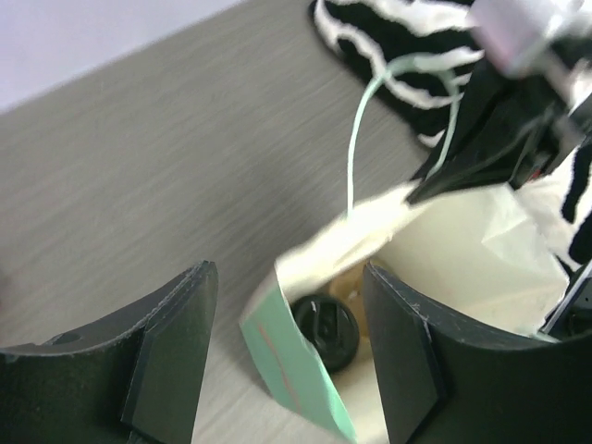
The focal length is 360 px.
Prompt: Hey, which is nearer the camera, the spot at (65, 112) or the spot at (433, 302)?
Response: The spot at (433, 302).

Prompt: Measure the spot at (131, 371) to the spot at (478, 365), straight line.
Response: About 63 millimetres.

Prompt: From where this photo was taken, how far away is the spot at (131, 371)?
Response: About 71 millimetres.

